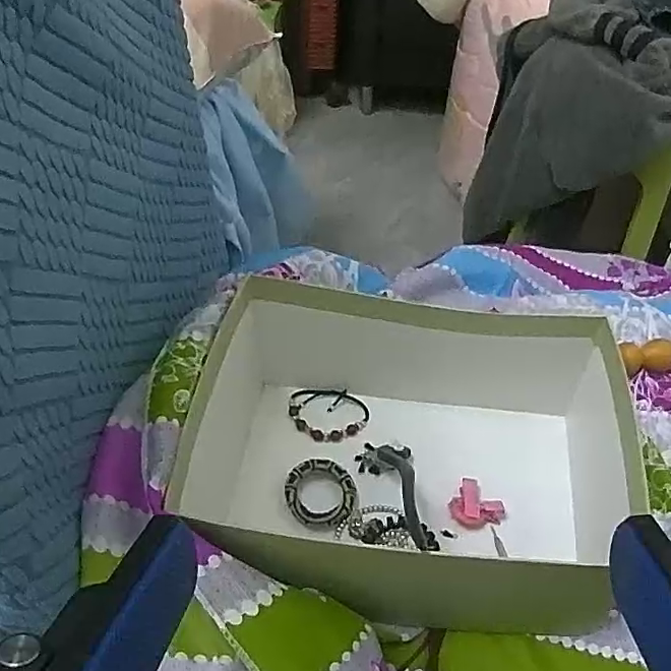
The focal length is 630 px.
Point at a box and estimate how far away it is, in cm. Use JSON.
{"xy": [519, 405], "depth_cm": 47.2}
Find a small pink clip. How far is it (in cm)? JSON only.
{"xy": [468, 505], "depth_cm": 40.8}
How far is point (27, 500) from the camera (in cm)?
22.2
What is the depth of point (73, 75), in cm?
24.6
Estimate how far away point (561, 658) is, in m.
0.345
